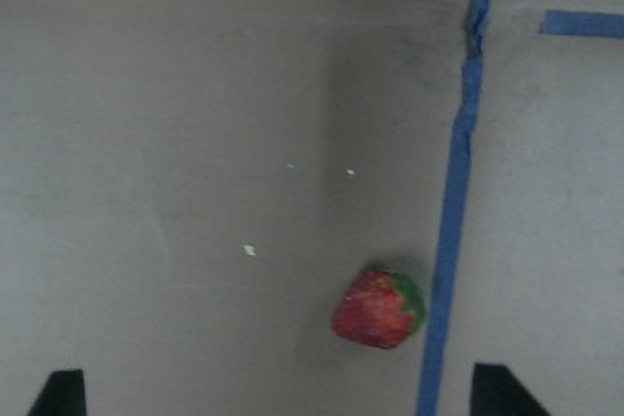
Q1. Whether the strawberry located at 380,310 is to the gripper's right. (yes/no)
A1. Yes

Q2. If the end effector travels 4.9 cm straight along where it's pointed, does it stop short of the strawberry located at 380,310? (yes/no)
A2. Yes

